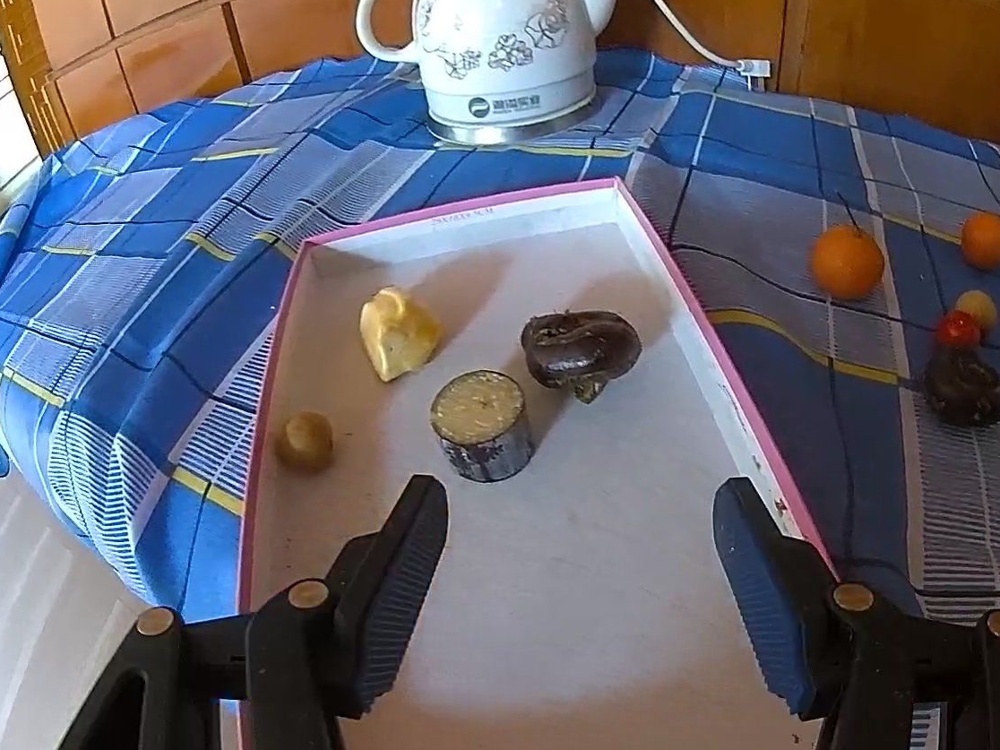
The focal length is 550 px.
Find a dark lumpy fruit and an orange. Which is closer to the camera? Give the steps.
Dark lumpy fruit: pixel (580, 352), depth ≈ 21.0 cm
Orange: pixel (849, 263), depth ≈ 26.1 cm
Compare the depths: 21.0 < 26.1
Closer to the camera: dark lumpy fruit
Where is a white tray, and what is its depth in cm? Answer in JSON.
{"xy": [580, 709], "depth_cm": 14.6}
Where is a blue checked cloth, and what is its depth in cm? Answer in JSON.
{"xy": [112, 328], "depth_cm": 27.0}
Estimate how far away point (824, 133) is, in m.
0.422
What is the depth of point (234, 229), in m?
0.353
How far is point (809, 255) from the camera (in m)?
0.305
